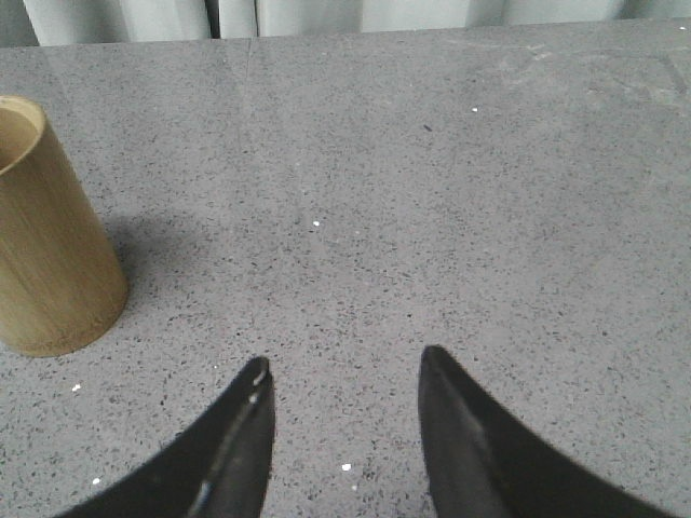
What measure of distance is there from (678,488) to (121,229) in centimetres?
37.7

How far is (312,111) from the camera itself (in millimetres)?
497

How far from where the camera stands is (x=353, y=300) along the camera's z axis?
1.137 ft

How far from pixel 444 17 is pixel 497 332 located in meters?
0.42

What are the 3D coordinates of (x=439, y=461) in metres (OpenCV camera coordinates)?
(0.018, 0.039, 0.098)

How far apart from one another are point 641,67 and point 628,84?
1.63 inches

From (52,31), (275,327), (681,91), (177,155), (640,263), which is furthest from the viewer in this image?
(52,31)

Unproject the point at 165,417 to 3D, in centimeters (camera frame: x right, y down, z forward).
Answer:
(-9.6, 9.3, 29.3)

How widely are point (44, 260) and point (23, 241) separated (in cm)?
1.8

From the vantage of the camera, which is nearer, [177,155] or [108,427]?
[108,427]

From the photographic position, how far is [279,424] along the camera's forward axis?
290 millimetres

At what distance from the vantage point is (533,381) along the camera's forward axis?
1.002 feet

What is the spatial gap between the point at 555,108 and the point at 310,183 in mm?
246

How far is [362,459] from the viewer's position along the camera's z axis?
277 mm

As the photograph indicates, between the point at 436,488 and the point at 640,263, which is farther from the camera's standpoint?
the point at 640,263

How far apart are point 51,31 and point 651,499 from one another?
2.194 feet

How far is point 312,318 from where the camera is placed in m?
0.34

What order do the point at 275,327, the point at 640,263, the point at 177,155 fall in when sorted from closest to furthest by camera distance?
the point at 275,327 < the point at 640,263 < the point at 177,155

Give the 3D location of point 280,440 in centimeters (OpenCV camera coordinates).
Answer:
(-3.3, 10.3, 28.4)

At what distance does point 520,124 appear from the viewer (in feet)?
1.57

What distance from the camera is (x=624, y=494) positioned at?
0.06 m

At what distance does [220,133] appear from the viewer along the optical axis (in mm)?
474
